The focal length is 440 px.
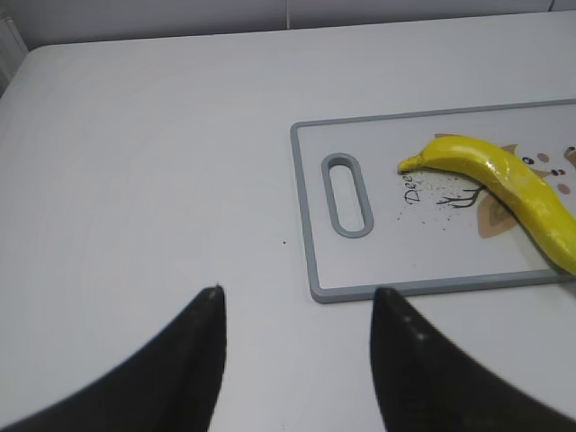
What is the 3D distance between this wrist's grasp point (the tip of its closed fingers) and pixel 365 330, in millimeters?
258

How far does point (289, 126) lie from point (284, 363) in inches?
11.21

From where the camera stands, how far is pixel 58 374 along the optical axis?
1.152 ft

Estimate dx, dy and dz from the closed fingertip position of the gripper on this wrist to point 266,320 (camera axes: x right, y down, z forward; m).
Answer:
(-0.022, 0.066, 0.251)

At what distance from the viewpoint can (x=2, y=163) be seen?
518 millimetres

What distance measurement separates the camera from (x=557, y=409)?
0.314 meters

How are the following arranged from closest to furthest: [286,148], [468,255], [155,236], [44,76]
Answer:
[468,255] < [155,236] < [286,148] < [44,76]

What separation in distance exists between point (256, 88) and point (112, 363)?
37.4 centimetres

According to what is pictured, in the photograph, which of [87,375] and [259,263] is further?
[259,263]

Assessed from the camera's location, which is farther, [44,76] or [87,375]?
[44,76]

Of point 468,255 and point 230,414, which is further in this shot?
point 468,255

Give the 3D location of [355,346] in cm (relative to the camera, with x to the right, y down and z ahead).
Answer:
(5.2, 11.4, 35.3)

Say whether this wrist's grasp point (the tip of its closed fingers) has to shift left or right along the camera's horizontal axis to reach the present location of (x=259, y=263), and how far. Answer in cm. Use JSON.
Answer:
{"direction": "left", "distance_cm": 3.1}

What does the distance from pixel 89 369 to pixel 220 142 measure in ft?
0.896

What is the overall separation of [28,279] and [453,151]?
42.4cm

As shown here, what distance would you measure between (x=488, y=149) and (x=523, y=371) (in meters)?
0.207

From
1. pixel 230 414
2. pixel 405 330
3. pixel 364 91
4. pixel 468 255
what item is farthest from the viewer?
pixel 364 91

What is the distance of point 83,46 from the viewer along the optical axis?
26.86 inches

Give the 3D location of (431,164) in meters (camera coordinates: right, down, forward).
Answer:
(0.145, -0.040, 0.456)

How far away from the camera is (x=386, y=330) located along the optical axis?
0.328 feet

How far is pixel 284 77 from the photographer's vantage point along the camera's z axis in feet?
1.955

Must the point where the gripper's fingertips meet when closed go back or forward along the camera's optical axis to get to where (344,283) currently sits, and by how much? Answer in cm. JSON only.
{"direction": "forward", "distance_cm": 26.5}

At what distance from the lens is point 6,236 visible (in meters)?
0.446

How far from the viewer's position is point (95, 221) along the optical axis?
1.481 feet

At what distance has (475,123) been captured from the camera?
1.672ft

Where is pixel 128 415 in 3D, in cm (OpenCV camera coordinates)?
(-2.3, 3.0, 6.4)

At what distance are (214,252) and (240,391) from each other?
0.429ft
